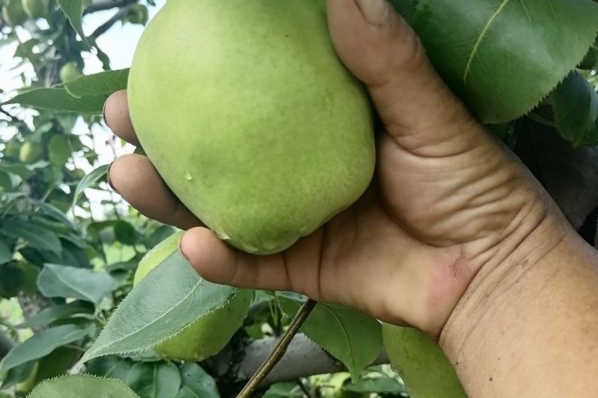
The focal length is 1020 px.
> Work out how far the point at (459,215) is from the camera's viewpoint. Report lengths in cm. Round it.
38
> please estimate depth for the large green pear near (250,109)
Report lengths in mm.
325
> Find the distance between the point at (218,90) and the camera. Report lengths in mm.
327
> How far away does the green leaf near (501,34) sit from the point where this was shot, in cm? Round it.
33
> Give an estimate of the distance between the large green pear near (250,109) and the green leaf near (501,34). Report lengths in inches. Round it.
3
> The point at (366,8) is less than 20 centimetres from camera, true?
No.
